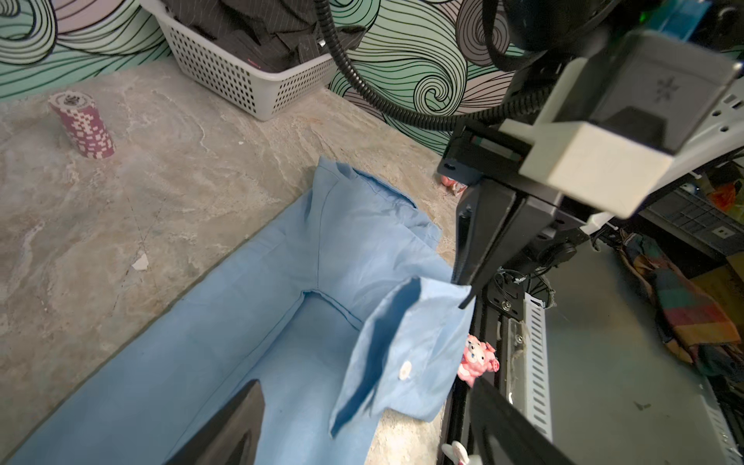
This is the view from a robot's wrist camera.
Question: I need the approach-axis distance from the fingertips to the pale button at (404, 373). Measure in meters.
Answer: About 0.041 meters.

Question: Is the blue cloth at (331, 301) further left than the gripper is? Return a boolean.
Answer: True

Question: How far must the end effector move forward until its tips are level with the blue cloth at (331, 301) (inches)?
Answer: About 7.6 inches.

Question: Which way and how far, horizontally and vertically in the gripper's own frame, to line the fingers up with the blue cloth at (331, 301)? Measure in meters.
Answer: Left by 0.039 meters and down by 0.119 meters.

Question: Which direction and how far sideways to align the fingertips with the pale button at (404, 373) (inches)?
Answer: Right by 0.9 inches.

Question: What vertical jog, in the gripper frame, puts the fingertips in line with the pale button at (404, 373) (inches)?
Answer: Down by 1.8 inches.

